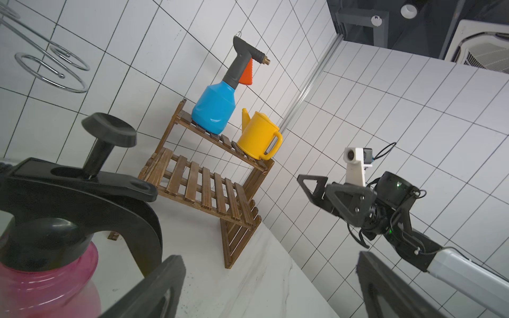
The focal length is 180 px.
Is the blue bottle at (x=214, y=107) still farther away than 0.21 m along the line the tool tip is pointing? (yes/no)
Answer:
Yes.
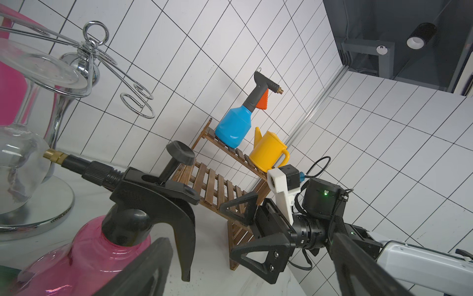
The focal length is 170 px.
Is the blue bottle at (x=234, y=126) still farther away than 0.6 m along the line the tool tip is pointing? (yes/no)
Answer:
No.
